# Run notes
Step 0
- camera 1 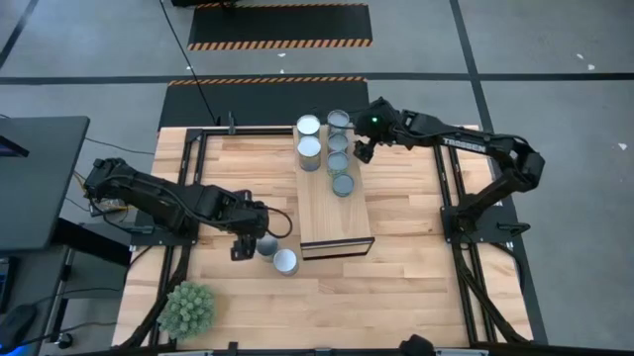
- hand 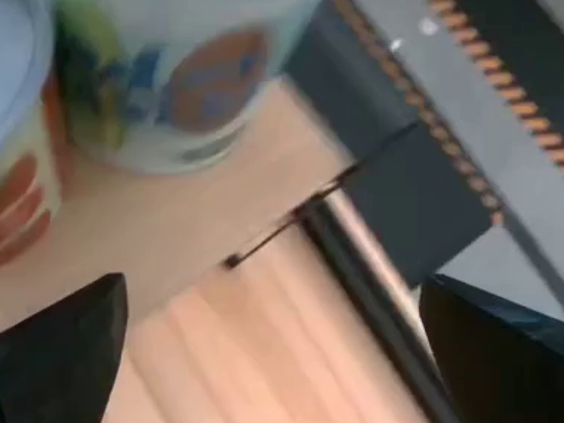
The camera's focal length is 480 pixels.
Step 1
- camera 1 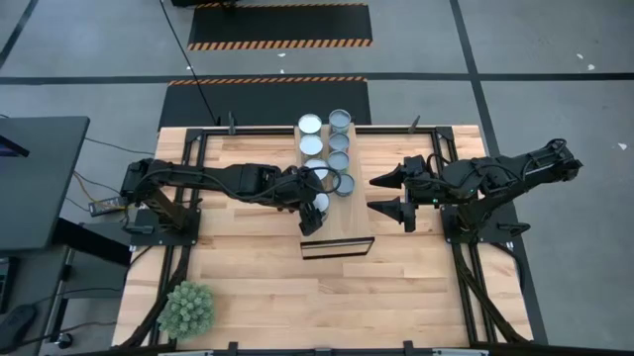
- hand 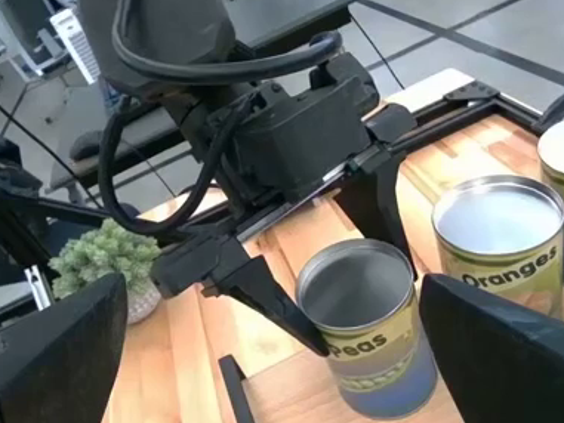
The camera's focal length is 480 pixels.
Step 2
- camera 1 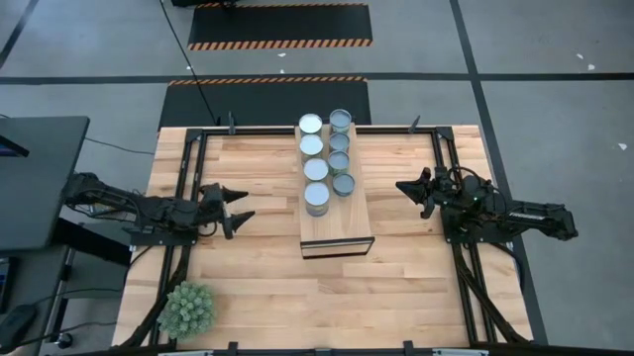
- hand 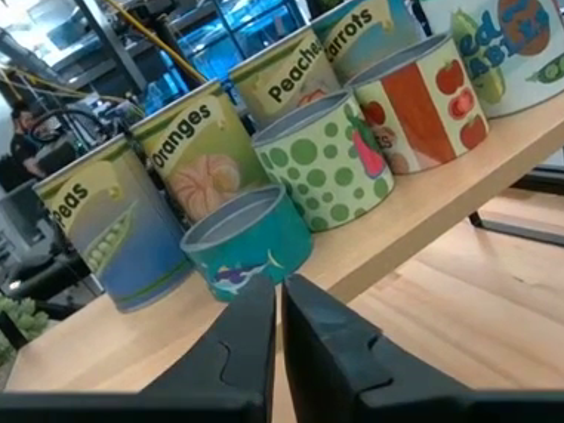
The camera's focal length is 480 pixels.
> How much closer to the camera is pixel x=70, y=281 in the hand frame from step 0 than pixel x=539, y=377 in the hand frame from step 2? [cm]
18.0 cm.
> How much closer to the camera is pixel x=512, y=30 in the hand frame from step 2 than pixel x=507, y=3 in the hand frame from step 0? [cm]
171.2 cm.
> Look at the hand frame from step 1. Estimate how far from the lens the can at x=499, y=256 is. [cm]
26.4 cm.
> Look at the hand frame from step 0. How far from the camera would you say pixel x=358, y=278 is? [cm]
30.7 cm.
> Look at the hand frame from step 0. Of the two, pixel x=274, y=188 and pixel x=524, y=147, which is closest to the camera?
Pixel x=274, y=188.
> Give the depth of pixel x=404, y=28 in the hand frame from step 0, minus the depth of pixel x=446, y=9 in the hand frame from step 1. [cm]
-132.0 cm.
